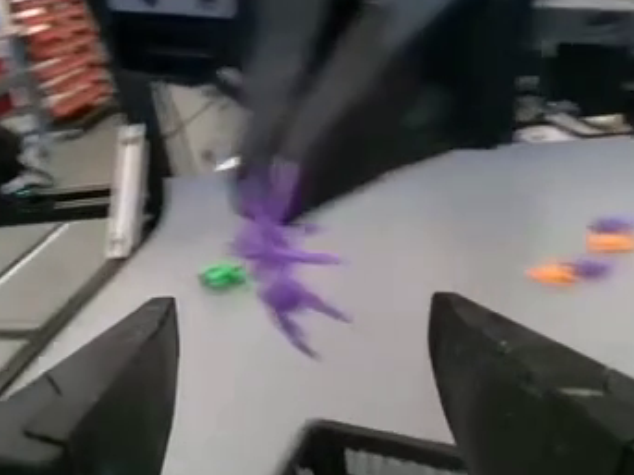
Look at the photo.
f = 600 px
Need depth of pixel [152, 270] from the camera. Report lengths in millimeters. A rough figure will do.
Depth: 550 mm.
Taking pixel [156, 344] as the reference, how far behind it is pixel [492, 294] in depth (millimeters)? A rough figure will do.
352 mm.
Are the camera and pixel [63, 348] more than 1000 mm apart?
No.
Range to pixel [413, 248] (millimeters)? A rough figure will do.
Depth: 516 mm.
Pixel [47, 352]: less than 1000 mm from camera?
Yes.
